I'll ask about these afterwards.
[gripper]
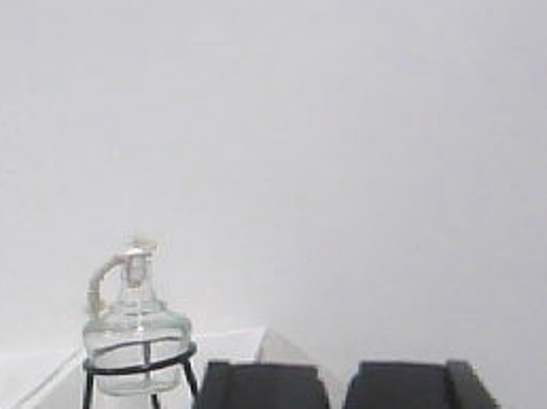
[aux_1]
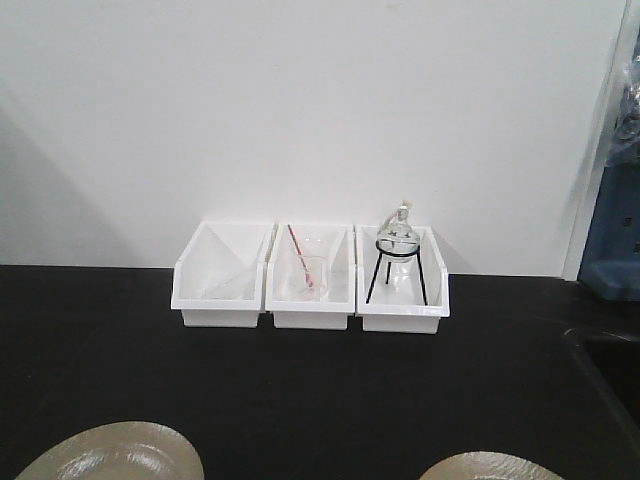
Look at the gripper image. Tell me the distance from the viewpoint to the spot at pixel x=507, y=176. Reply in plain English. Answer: The spot at pixel x=507, y=176 sits about 862 mm away.
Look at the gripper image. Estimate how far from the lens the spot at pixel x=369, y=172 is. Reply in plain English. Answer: Roughly 872 mm.
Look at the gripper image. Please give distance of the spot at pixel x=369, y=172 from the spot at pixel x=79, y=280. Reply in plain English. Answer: Close to 261 mm.
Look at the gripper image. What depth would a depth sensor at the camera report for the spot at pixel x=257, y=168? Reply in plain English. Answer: About 879 mm.
